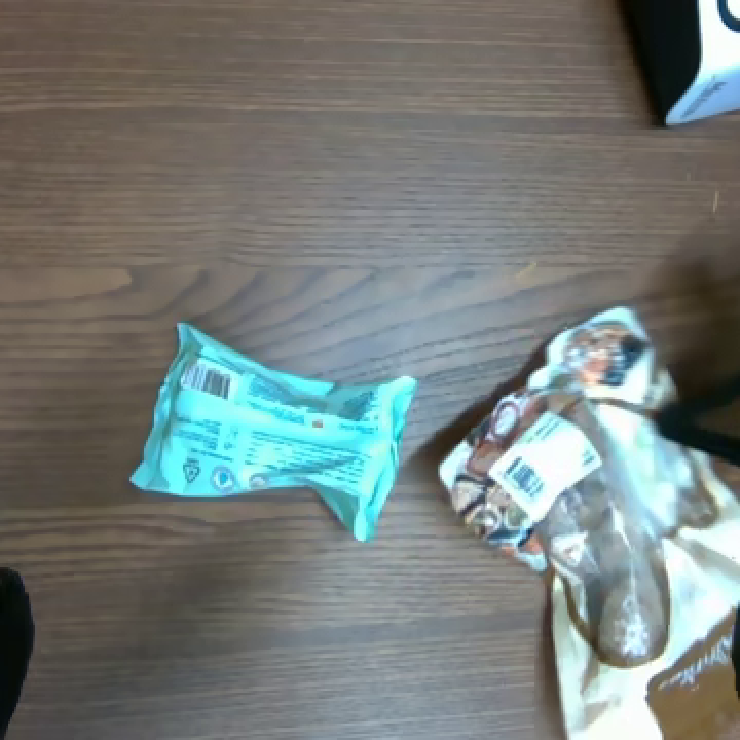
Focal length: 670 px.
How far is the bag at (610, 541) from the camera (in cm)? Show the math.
Physical size ≈ 19.7 cm
Edge pixels: (521, 388), (691, 679)
Size in pixels = √((691 - 521)² + (679 - 388)²) = 337 px
Depth = focal length × physical size / size in pixels = 670 × 19.7 / 337 = 39.2 cm
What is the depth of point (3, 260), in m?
0.34
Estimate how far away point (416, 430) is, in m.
0.37
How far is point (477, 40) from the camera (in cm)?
39.2
